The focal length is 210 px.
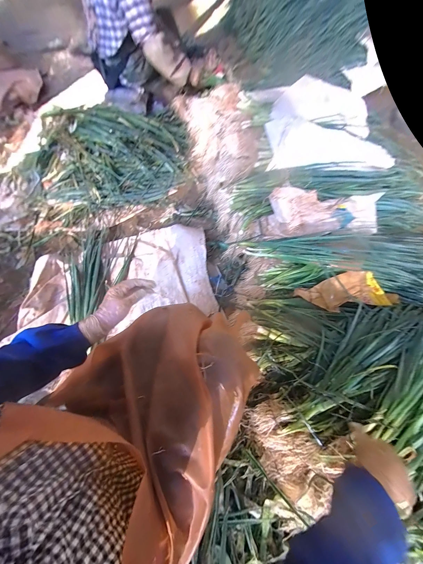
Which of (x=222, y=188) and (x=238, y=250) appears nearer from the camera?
(x=238, y=250)

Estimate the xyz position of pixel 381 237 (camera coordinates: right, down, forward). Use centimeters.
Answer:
(66.0, -17.2, 81.1)

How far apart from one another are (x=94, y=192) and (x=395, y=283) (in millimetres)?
1397

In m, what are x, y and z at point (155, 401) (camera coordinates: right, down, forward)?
(-0.112, 0.237, 0.416)

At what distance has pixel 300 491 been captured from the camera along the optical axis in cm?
48.7

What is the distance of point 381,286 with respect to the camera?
2.555 ft

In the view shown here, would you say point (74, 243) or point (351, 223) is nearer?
point (351, 223)

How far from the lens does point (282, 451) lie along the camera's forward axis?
536mm

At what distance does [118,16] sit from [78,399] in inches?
69.15

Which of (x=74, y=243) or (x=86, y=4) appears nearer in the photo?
(x=74, y=243)

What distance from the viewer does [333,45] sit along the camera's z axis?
61.31 inches

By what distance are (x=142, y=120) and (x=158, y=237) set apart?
747mm

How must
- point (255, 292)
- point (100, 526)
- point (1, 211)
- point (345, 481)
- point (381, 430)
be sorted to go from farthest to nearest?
1. point (1, 211)
2. point (255, 292)
3. point (381, 430)
4. point (345, 481)
5. point (100, 526)

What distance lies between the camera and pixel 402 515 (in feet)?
1.436

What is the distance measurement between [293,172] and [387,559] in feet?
3.216

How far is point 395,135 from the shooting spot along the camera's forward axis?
124.5 centimetres

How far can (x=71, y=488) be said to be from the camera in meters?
0.215

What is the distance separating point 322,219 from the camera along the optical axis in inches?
33.87

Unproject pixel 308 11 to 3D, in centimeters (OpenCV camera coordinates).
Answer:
(79.2, -221.5, 171.3)

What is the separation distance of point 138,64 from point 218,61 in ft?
3.713

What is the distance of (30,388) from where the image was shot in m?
0.389

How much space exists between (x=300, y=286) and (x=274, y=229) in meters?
0.259

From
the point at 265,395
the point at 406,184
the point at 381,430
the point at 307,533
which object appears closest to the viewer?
the point at 307,533
